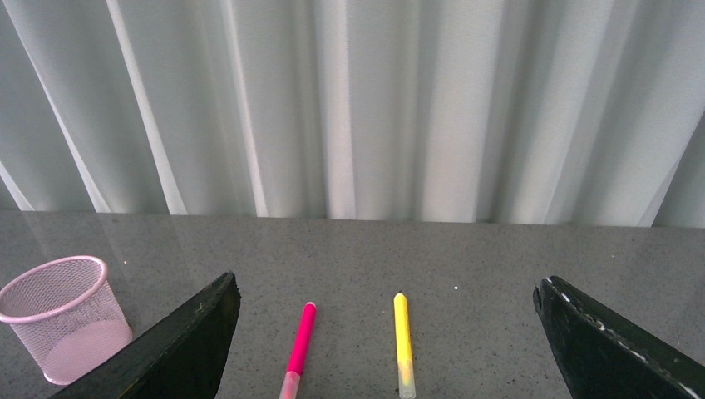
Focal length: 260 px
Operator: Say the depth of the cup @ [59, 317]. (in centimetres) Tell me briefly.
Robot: 25.0 cm from the camera.
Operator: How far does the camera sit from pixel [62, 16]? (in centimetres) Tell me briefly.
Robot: The camera is 43.1 cm from pixel [62, 16].
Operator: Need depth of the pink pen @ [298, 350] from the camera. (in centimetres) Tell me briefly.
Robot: Somewhere near 31.2 cm.
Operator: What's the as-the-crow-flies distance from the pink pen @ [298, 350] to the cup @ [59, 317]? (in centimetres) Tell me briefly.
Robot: 24.4 cm or so.
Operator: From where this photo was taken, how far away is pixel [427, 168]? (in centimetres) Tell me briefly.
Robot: Close to 51.8 cm.
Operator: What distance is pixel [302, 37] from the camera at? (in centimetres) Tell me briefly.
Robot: Close to 44.3 cm.
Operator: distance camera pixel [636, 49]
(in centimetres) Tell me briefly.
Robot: The depth is 41.2 cm.
